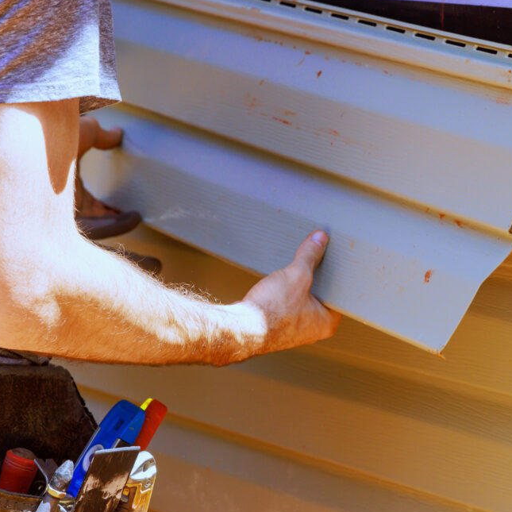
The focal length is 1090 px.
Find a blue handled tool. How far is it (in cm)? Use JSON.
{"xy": [109, 437], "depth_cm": 101.8}
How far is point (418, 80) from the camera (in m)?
1.06
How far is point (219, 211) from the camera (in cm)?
123.1
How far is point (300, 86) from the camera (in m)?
1.15
